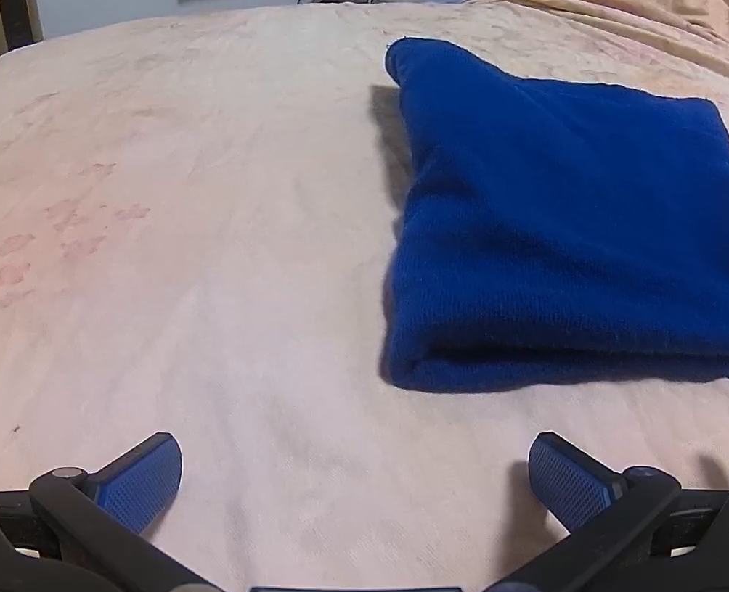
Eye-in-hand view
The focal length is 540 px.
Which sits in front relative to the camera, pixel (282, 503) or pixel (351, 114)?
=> The nearer one is pixel (282, 503).
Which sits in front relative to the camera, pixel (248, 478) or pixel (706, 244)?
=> The nearer one is pixel (248, 478).
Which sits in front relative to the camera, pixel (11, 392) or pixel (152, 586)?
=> The nearer one is pixel (152, 586).
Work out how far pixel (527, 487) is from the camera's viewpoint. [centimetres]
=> 15.3 centimeters.
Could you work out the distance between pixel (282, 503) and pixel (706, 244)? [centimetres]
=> Just about 21.3 centimeters.
